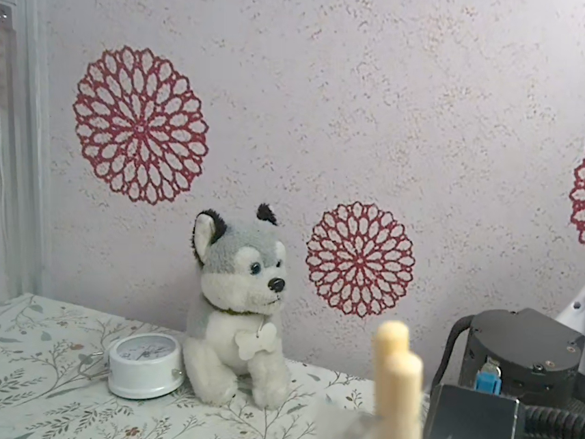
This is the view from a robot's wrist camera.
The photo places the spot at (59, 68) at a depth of 83.1 cm.
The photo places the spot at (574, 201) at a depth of 58.8 cm.
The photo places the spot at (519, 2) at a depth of 58.4 cm.
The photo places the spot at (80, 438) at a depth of 52.6 cm.
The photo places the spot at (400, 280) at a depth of 69.4 cm.
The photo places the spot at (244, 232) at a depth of 58.6 cm.
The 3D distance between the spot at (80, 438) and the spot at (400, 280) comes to 43.9 cm.
